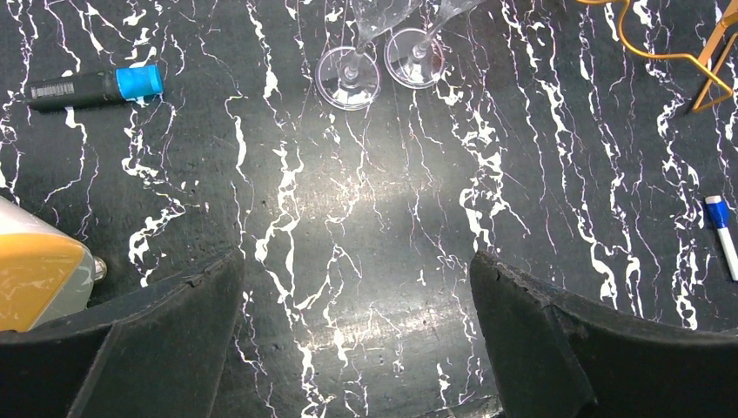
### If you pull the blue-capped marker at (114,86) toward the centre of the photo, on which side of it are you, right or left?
right

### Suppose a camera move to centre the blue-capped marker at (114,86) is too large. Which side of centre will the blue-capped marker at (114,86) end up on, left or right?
right

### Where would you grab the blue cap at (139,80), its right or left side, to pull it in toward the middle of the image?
right

